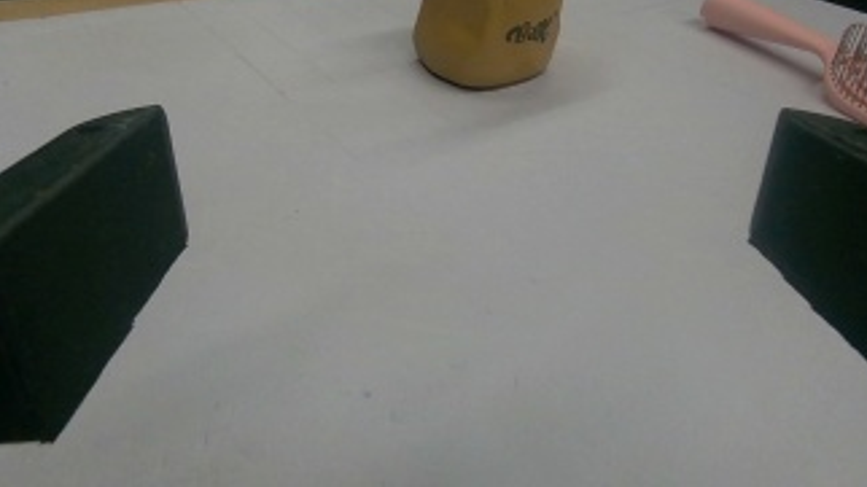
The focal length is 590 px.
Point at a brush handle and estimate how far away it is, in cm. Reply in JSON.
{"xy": [733, 14], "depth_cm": 42.0}
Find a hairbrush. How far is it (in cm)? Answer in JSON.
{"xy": [865, 73], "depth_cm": 36.2}
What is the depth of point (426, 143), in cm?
27.5
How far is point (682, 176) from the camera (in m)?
0.274
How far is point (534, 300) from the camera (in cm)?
19.9
